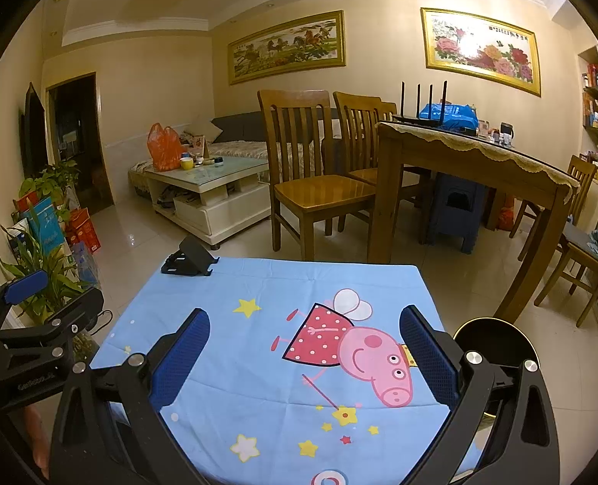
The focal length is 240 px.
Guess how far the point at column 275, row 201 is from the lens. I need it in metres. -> 1.23
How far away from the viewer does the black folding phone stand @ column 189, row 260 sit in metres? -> 0.53
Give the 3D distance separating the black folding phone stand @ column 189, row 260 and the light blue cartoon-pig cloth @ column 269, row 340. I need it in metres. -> 0.30
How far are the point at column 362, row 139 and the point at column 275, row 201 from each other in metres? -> 0.69
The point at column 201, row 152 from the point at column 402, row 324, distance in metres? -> 2.03
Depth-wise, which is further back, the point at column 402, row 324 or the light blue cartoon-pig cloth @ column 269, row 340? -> light blue cartoon-pig cloth @ column 269, row 340
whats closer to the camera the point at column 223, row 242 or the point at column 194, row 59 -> point at column 223, row 242
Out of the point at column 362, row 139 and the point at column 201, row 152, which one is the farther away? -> point at column 201, row 152
